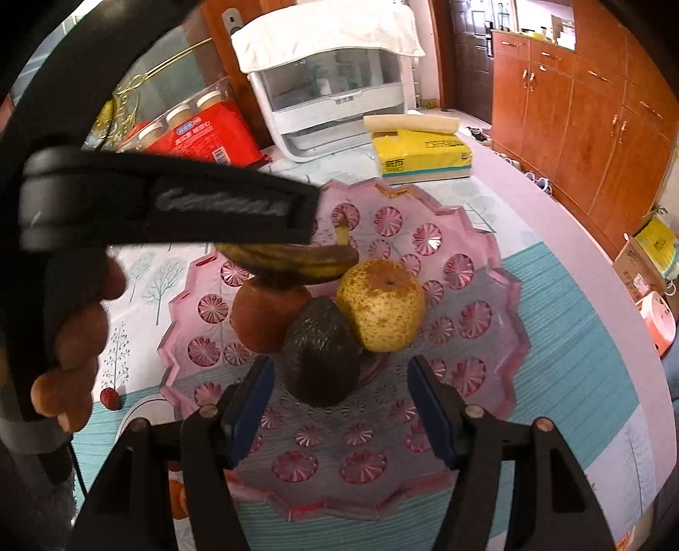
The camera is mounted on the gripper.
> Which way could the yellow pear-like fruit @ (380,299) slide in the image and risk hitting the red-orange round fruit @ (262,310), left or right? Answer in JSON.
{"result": "left"}
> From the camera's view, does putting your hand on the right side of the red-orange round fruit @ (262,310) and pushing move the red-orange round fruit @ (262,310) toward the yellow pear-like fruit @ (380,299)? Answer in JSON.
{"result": "no"}
